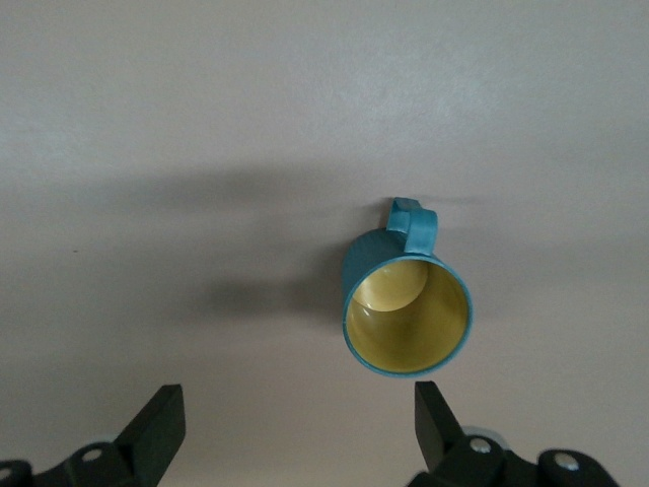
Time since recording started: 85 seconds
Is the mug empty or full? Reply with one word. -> Empty
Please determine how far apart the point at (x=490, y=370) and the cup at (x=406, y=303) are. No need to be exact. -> It's about 11 cm.
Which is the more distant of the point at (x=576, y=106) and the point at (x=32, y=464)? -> It's the point at (x=32, y=464).
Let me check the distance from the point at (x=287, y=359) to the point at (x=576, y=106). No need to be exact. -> Looks like 31 cm.
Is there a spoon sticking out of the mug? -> No, there isn't.
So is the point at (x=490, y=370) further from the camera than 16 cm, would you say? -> Yes.
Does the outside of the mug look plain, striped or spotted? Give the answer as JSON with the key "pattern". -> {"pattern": "plain"}
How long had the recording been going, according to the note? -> It had been going for 85 seconds.
